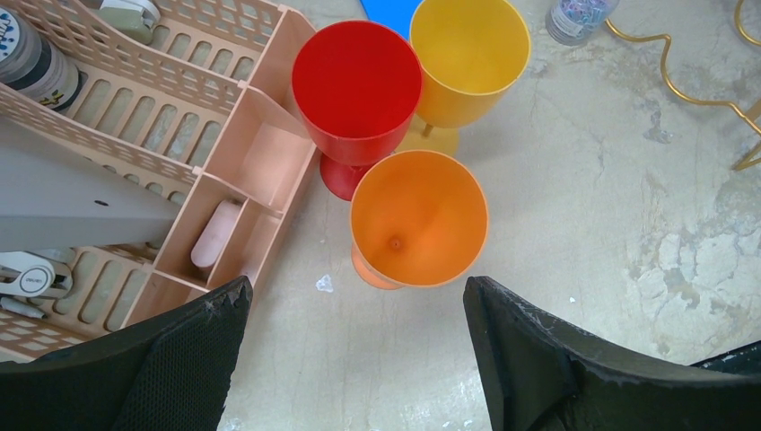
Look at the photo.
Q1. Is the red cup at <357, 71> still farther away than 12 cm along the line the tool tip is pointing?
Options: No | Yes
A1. Yes

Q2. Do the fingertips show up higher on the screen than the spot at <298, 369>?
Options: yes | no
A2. yes

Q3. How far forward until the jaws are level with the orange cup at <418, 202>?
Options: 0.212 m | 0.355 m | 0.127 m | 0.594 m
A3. 0.127 m

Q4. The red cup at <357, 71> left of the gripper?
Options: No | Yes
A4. Yes

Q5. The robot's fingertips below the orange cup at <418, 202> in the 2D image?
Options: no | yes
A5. yes

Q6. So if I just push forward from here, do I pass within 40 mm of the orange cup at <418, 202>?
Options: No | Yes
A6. No

